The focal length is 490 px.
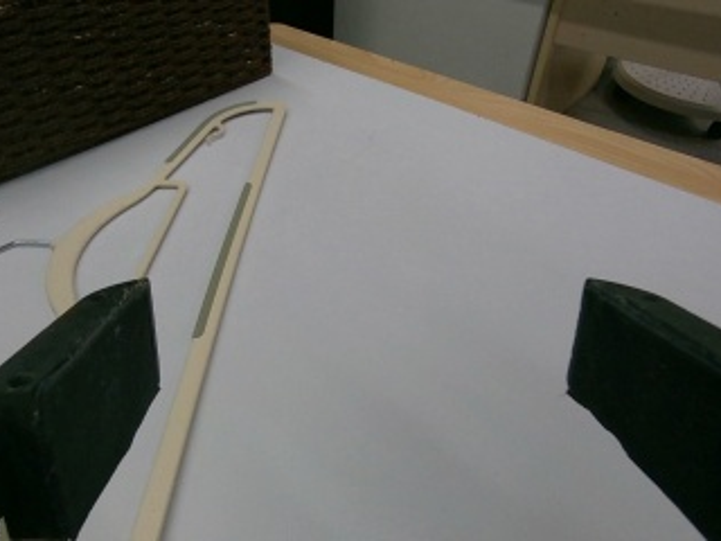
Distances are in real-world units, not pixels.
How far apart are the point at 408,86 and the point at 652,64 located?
104.9 cm

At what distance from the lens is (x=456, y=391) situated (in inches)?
9.77

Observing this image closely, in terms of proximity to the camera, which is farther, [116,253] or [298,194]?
[298,194]

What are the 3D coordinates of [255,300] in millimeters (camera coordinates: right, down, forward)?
(-63, 18, 288)

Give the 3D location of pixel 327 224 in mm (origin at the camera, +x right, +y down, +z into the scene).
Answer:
(-24, -32, 341)

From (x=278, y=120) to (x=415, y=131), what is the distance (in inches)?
4.88

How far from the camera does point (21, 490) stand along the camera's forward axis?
0.059 meters

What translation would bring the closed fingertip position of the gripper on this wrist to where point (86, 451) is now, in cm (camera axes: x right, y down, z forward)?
(-3.8, 2.0, -4.6)

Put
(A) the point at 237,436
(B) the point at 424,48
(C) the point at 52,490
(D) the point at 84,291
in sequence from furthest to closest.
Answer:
(B) the point at 424,48
(D) the point at 84,291
(A) the point at 237,436
(C) the point at 52,490

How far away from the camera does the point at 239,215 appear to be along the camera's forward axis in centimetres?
34.3

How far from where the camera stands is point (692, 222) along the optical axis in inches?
13.74

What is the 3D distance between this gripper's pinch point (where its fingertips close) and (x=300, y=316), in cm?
17.2

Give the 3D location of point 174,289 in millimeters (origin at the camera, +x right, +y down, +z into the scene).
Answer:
(-115, 12, 293)

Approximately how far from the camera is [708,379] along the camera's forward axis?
0.072 metres

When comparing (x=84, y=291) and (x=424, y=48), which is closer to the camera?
(x=84, y=291)

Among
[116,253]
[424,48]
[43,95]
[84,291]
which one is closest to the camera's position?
[84,291]

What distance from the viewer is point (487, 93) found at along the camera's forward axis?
21.14 inches

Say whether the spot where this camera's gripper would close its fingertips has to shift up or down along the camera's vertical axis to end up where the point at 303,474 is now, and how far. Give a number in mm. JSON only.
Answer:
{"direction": "down", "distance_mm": 84}

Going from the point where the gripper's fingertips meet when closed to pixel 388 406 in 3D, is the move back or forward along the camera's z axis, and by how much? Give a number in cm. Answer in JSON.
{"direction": "forward", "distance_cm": 12.8}

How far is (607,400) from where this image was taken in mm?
93

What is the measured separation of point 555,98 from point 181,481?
169.3 centimetres

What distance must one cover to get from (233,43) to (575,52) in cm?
140.2

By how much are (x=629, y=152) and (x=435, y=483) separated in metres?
0.368

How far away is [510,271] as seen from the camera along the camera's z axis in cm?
31.0

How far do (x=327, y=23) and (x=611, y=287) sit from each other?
1.565 metres

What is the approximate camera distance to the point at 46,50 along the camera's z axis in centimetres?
34.4

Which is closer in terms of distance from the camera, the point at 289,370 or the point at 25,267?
the point at 289,370
